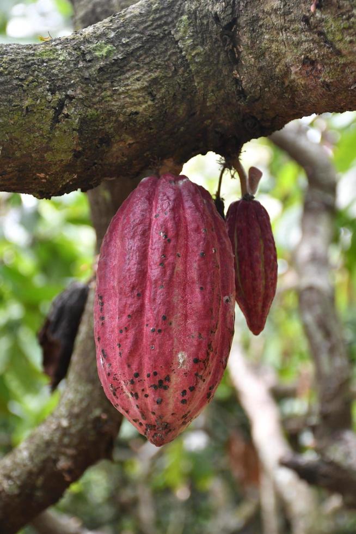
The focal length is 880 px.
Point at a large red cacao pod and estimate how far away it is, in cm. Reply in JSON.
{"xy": [164, 304], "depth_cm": 54.7}
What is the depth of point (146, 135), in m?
0.58
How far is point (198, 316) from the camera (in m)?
0.55
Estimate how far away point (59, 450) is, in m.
0.85
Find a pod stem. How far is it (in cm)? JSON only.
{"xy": [241, 175], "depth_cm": 67.2}
